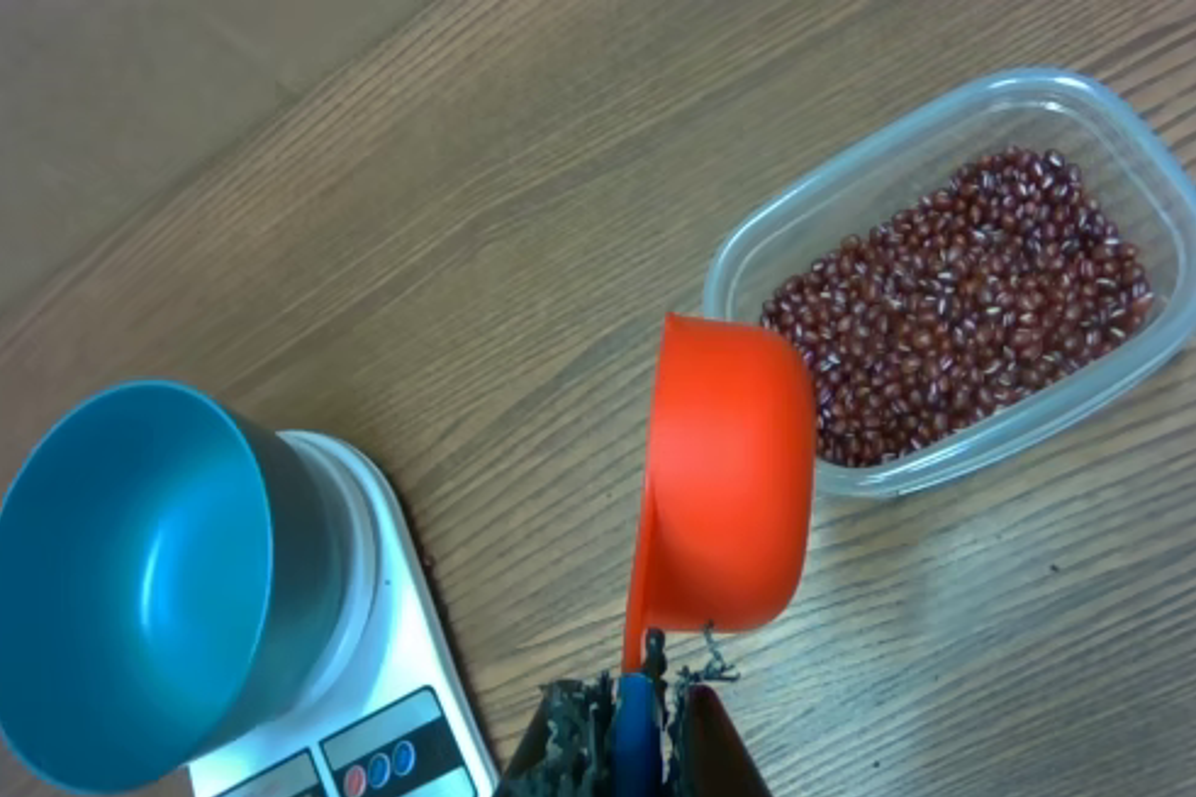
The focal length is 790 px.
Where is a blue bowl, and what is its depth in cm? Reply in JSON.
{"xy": [159, 588], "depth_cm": 39.4}
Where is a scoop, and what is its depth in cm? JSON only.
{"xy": [731, 415], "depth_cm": 13.0}
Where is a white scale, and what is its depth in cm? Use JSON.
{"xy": [359, 778], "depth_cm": 36.2}
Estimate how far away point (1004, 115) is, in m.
0.282
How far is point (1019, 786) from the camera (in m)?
0.292
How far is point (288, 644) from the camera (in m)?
0.317
